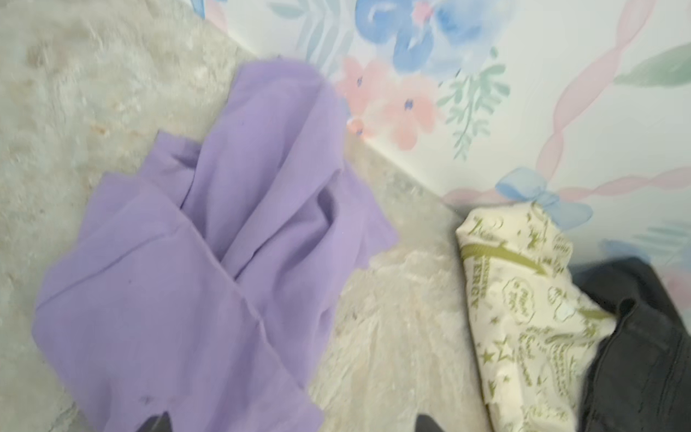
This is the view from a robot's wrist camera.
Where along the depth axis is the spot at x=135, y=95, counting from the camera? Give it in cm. 29.4
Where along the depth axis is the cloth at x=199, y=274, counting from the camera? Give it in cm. 20.3
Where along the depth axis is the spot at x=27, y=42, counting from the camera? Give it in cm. 25.2
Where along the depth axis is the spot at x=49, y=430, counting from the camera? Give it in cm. 17.1
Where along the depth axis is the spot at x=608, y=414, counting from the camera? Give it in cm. 45.6
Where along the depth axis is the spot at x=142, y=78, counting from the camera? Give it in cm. 30.7
